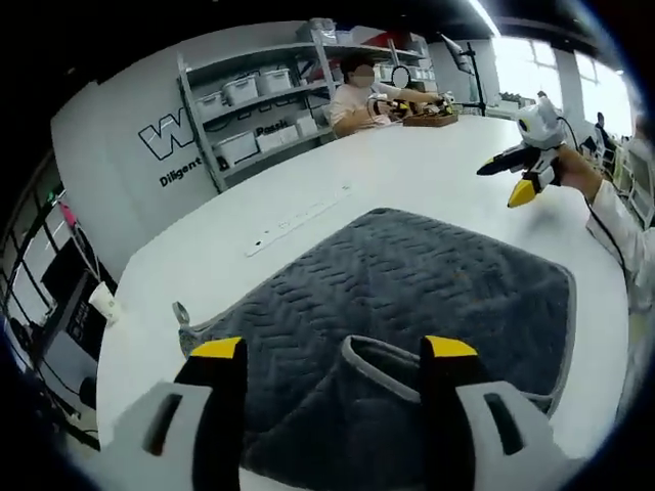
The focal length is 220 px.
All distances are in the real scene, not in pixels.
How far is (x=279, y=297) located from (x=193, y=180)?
2450 mm

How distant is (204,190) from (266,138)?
93.6cm

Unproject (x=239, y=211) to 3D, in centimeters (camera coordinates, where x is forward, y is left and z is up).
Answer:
(55.8, 25.4, 9.5)

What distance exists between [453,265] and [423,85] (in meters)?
5.02

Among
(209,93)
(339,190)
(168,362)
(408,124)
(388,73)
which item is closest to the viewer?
(168,362)

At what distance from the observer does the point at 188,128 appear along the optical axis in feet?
5.75

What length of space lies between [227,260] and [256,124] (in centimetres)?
253.4

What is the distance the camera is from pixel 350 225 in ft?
1.06

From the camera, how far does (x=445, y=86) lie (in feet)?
11.96

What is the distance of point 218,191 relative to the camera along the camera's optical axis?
7.312 feet

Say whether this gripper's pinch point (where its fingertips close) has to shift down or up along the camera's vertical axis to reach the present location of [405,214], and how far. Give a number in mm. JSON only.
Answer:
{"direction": "up", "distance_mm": 98}

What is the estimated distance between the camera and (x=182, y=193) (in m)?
1.96

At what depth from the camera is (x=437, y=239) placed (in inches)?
9.79

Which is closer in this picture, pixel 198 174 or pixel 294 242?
pixel 294 242

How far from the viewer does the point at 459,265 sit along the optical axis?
0.21 metres

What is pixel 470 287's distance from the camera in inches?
7.05

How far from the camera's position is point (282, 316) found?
0.709ft

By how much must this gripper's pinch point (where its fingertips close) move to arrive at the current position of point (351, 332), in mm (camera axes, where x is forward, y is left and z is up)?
(57, -20, -28)

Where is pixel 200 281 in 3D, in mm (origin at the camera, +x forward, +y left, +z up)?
(327, 232, -64)

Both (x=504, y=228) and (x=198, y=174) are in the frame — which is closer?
(x=504, y=228)

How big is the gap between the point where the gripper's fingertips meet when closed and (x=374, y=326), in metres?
0.07

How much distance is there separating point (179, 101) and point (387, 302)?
2.75 metres

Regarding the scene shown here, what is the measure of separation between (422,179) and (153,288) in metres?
0.65

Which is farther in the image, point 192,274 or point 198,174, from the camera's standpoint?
point 198,174

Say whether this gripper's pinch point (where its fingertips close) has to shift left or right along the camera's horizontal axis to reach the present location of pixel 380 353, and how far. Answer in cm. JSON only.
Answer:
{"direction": "right", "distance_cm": 3.6}

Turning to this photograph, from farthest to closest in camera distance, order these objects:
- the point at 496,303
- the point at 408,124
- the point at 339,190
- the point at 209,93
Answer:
the point at 209,93 → the point at 408,124 → the point at 339,190 → the point at 496,303

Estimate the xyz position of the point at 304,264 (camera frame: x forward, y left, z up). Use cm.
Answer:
(27.8, 3.5, -2.4)
